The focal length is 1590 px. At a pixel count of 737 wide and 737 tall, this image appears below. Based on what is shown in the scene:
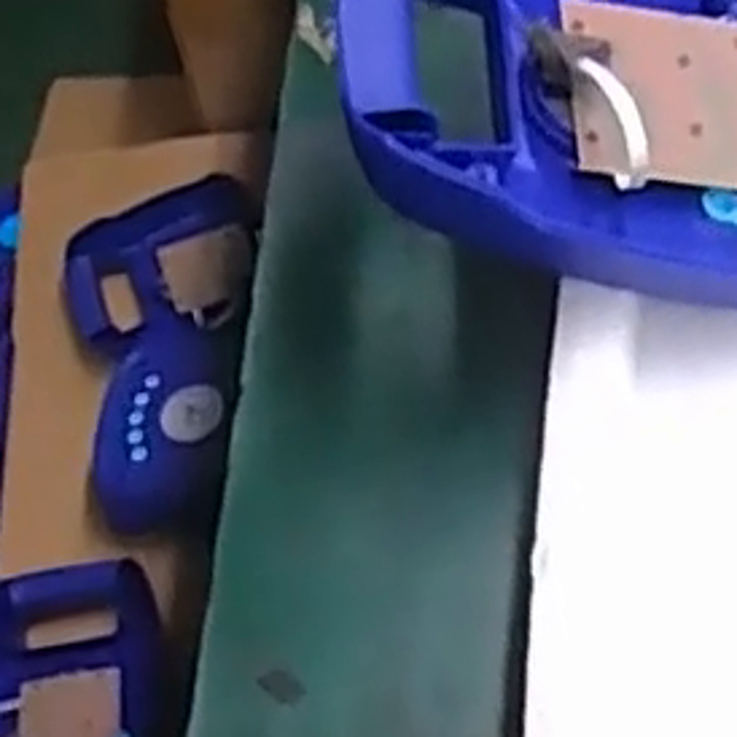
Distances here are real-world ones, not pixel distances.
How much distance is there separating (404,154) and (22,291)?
101.3 cm

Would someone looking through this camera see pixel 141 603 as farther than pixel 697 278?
Yes

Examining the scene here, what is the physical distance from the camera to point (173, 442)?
4.016 ft

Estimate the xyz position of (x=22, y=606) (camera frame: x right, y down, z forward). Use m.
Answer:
(-0.259, 0.178, 1.199)

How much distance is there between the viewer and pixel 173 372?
1.280 meters

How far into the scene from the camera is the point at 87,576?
3.923 feet

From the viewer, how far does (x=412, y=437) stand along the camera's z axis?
1.730 feet

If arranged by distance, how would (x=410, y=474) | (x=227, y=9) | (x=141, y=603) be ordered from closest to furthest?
(x=410, y=474) < (x=141, y=603) < (x=227, y=9)

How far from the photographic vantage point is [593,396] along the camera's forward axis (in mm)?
490

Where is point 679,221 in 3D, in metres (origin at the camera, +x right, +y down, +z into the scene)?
(0.101, -0.048, 0.515)

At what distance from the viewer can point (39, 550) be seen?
1214 millimetres

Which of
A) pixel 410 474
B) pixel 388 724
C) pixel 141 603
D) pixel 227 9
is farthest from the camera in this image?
pixel 227 9

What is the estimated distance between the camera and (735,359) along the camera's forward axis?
51.6 centimetres

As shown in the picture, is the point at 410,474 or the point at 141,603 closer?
the point at 410,474

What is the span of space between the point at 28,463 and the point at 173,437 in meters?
0.145

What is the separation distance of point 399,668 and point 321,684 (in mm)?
24

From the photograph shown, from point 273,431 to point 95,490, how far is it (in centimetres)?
73.6

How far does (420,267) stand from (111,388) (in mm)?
768

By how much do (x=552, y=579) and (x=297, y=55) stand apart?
0.920 feet

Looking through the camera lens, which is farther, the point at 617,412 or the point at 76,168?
the point at 76,168

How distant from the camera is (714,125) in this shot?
1.729 ft

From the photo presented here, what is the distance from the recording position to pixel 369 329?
0.548m

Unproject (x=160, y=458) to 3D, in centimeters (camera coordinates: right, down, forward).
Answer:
(-16.0, 6.9, 122.4)
